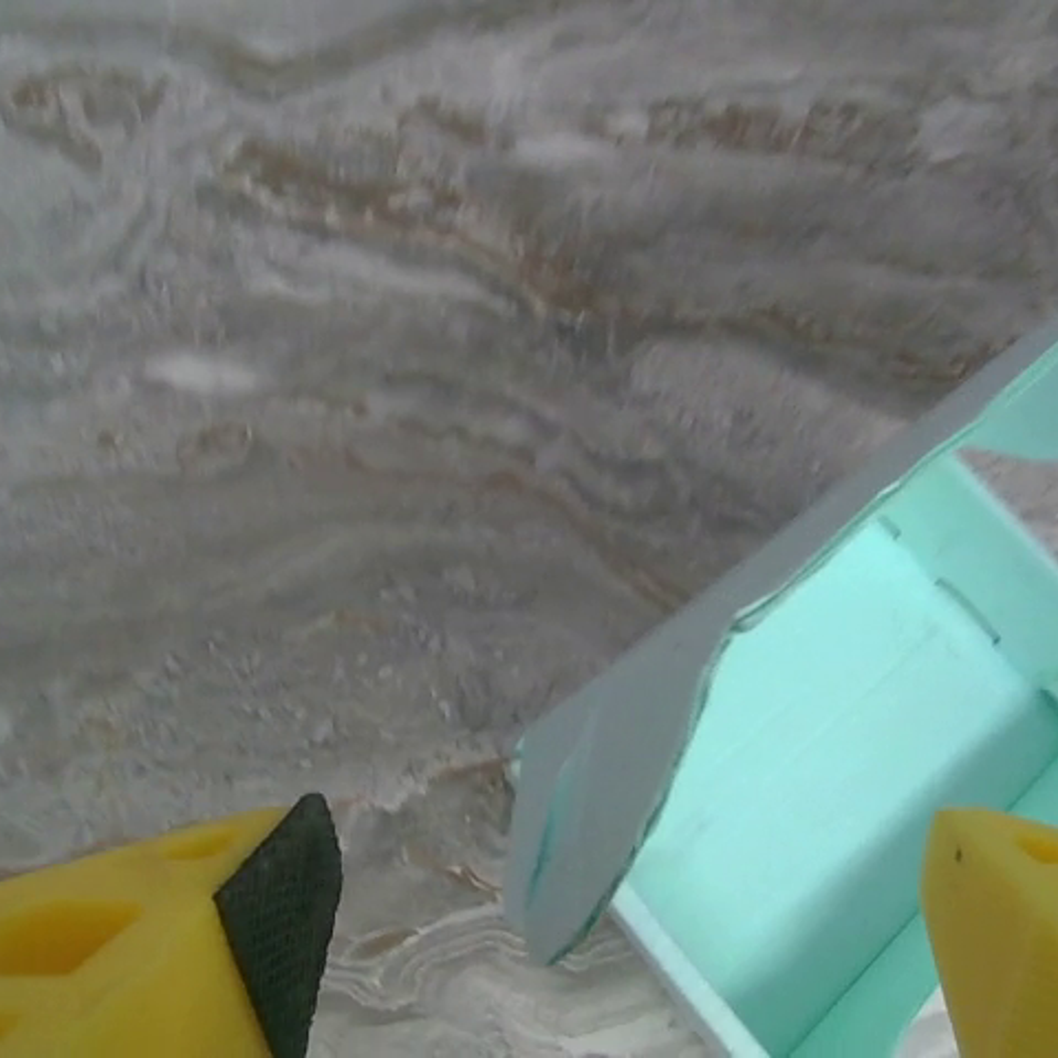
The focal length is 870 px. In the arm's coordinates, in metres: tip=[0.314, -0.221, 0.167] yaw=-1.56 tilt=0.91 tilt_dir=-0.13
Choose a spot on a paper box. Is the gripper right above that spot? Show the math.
Paper box: pixel (900, 662)
Going straight down, the gripper lands at: (527, 907)
Error right in the picture ≈ 0.112 m
Error up in the picture ≈ 0.071 m
Picture right, in the arm's axes = (cos(yaw), sin(yaw)) = (cos(-1.56), sin(-1.56)) = (0.011, -1.000)
Picture up, in the arm's axes = (-sin(yaw), cos(yaw)) = (1.000, 0.011)
Move = error right · picture right + error up · picture up = 0.112 · (0.011, -1.000) + 0.071 · (1.000, 0.011) = (0.072, -0.111) m
Goal = tip + move = (0.314, -0.221) + (0.072, -0.111) = (0.386, -0.332) m
Distance to move = √(0.072² + (-0.111)²) = 0.132 m
Lined up (within 0.02 m)? 0.132 ≥ 0.02, so no
